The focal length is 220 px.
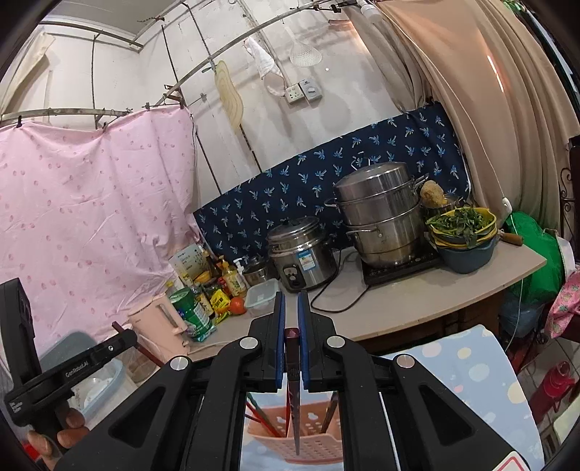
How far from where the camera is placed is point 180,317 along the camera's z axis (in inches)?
26.92

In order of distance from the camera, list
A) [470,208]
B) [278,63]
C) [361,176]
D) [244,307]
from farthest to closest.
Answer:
1. [278,63]
2. [244,307]
3. [361,176]
4. [470,208]

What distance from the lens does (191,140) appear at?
3.777 feet

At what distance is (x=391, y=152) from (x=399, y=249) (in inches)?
19.85

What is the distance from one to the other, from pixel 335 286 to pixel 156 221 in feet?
2.922

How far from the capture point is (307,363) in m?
0.069

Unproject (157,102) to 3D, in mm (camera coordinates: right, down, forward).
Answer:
(-776, -817, 940)

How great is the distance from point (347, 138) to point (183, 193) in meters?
0.900

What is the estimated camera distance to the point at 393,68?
0.745 meters

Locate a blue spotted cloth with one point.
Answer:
(471, 366)

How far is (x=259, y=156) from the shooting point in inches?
45.08

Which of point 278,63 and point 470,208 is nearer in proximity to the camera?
point 470,208

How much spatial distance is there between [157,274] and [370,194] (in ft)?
3.120

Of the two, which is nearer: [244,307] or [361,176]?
[361,176]

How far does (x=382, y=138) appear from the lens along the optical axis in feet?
2.878

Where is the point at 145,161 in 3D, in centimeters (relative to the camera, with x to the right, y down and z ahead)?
(-73.6, -41.6, 90.2)

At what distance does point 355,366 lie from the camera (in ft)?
0.204

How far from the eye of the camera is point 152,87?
1.055 meters
